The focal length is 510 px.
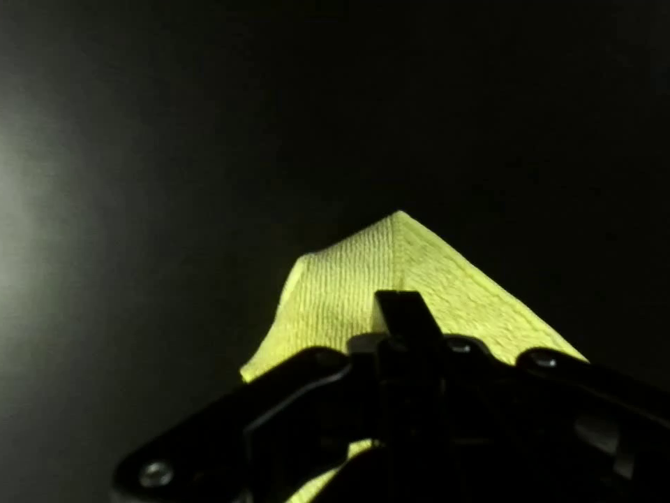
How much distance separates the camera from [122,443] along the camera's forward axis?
27.0 centimetres

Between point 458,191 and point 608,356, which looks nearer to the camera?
point 458,191

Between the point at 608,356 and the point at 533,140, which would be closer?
the point at 533,140

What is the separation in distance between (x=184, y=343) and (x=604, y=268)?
0.209 m

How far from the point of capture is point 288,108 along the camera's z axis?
212mm

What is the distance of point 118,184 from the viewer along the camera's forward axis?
0.708ft

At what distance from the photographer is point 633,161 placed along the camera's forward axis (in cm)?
23.7

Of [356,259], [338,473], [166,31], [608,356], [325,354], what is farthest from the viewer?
[608,356]

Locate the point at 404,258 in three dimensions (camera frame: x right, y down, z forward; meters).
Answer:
(0.030, 0.003, 0.226)

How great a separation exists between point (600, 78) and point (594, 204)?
56 mm

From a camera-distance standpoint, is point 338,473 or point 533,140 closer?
point 338,473

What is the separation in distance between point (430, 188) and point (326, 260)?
0.057m

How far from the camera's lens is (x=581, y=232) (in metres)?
0.249

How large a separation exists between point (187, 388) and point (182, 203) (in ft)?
0.328

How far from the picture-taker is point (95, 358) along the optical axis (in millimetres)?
248

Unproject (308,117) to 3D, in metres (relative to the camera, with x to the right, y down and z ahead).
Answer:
(-0.011, -0.056, 0.214)

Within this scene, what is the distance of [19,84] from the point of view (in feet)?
0.644

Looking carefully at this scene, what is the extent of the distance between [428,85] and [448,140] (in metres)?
0.025

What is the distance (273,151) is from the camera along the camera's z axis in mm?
218

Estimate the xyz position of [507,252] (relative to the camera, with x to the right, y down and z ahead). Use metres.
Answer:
(0.082, 0.001, 0.249)

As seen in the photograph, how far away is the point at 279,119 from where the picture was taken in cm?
21.3

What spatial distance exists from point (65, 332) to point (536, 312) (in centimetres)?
23.3

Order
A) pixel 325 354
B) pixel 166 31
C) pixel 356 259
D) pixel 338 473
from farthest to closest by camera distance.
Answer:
pixel 356 259
pixel 166 31
pixel 325 354
pixel 338 473
